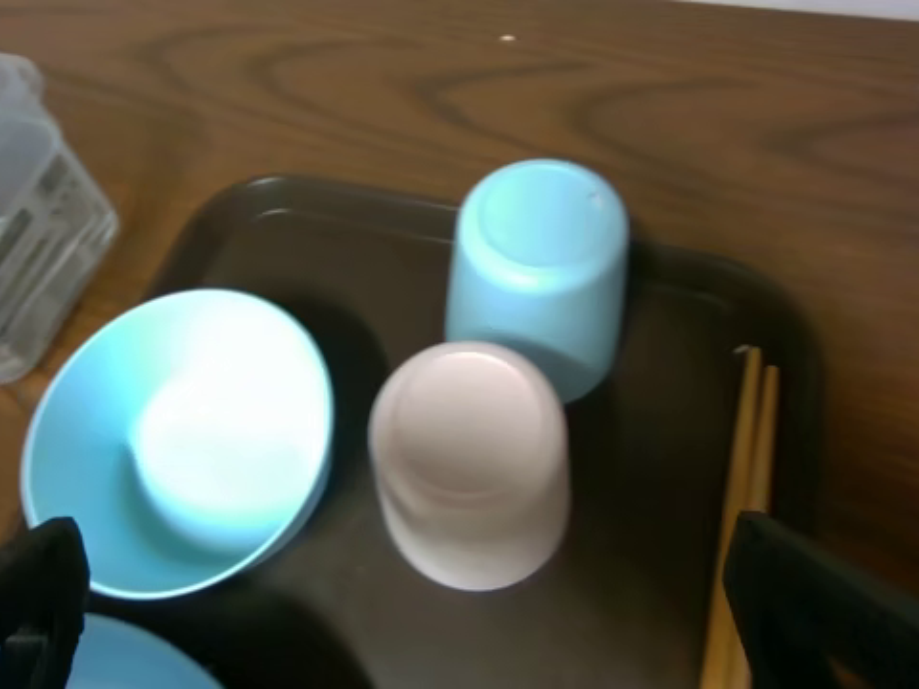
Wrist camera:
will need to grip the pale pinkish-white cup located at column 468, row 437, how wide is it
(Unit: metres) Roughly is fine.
0.05 metres
